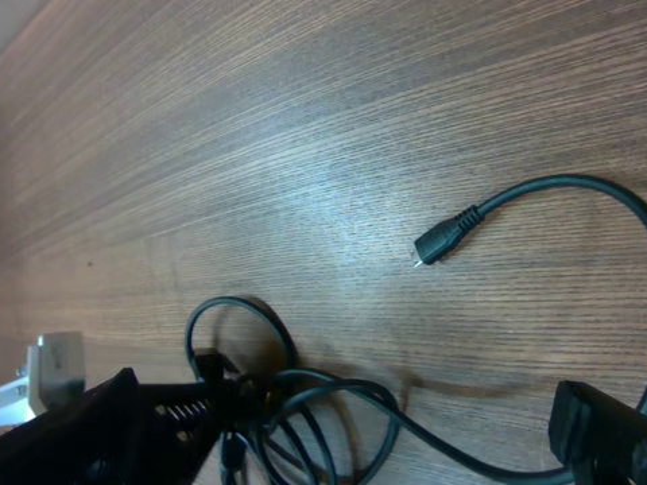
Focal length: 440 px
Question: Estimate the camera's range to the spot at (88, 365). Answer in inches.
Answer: 19.9 in

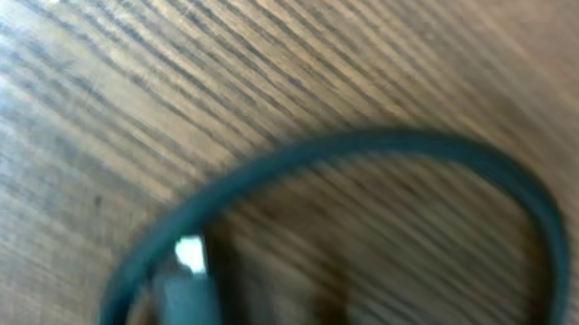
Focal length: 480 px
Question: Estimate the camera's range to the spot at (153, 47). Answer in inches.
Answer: 3.3 in

